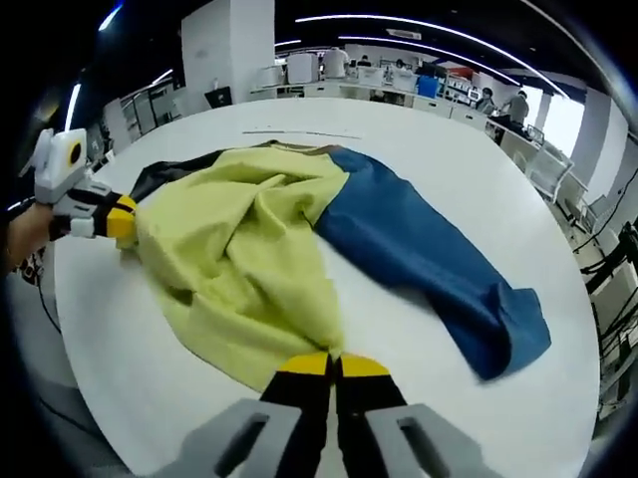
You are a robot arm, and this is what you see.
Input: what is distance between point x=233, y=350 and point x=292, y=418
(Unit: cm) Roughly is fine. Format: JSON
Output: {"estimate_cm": 8}
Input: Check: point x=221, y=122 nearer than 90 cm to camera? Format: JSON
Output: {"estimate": true}
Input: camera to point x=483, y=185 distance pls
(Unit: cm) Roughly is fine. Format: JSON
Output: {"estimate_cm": 27}
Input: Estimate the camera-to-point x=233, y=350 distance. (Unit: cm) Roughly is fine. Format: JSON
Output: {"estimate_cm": 12}
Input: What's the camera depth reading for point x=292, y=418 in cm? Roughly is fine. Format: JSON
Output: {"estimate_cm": 5}
